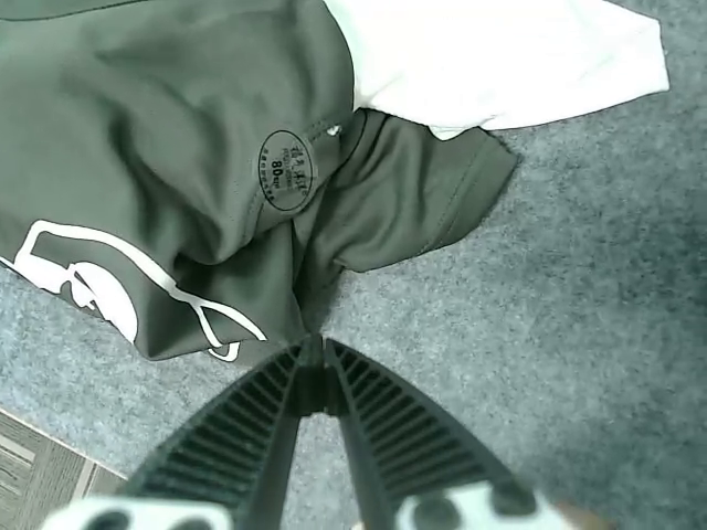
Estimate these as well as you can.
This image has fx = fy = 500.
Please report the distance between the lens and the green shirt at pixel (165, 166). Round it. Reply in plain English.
The depth is 19 cm.

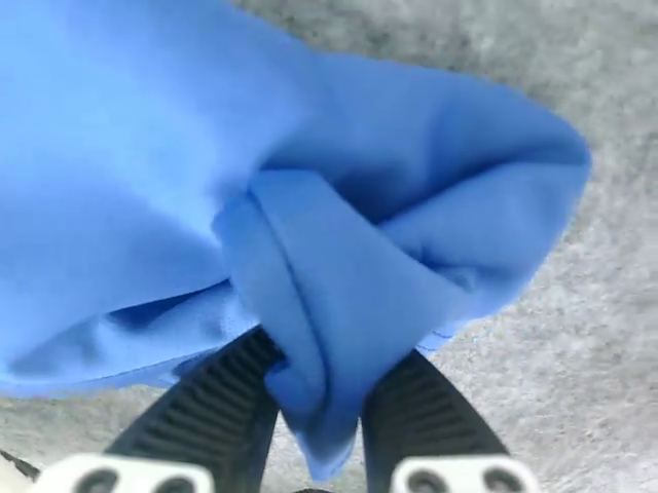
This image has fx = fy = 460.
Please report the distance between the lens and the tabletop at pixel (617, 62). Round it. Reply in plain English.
The depth is 12 cm.

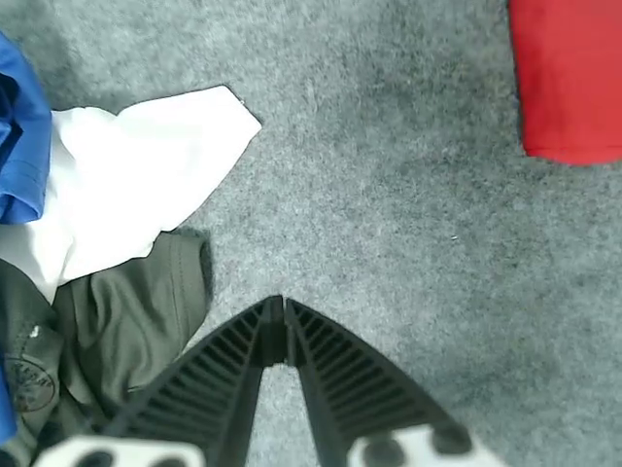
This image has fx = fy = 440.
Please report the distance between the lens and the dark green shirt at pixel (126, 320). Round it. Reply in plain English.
The depth is 24 cm.

